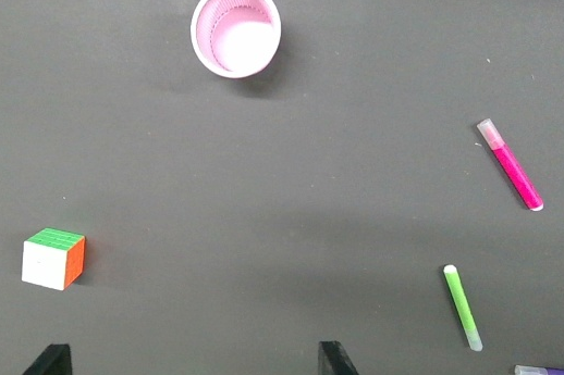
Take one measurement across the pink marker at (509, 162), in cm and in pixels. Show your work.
True size ≈ 13.2 cm
Edges: (483, 120), (539, 210)
Size in the image = √((539 − 483)² + (210 − 120)²) = 106 px
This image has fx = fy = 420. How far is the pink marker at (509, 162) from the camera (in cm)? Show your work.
Depth = focal length × true size ÷ size in the image = 420 × 13.2 ÷ 106 = 52.3 cm
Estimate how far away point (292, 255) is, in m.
0.575
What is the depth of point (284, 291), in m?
0.590
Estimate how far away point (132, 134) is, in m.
0.557
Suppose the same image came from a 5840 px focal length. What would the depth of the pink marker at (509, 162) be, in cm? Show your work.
Depth = focal length × true size ÷ size in the image = 5840 × 13.2 ÷ 106 = 727.2 cm
